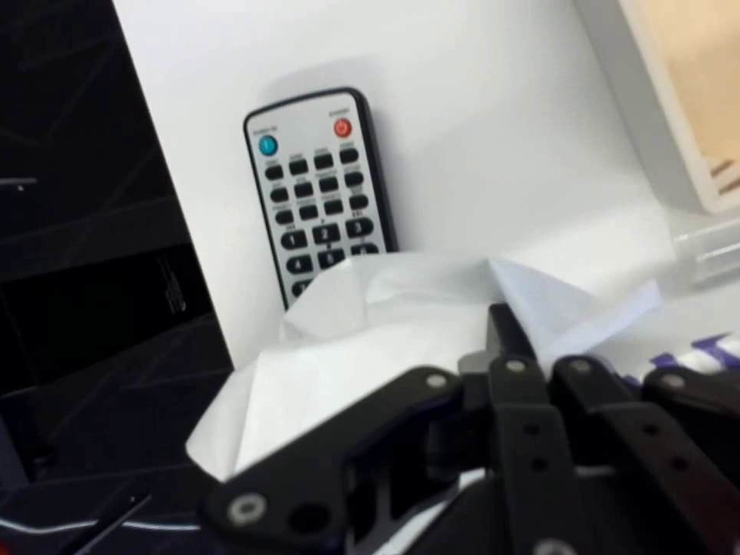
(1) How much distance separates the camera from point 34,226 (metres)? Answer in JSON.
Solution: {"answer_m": 1.235}
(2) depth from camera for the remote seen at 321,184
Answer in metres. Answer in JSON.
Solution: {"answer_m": 0.222}
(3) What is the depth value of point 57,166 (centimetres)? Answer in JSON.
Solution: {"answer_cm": 119.3}
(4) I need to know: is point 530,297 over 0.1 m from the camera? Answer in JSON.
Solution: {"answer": true}
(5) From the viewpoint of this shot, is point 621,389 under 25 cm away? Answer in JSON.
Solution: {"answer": true}
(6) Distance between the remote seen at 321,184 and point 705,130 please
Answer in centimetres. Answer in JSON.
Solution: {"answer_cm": 14.6}
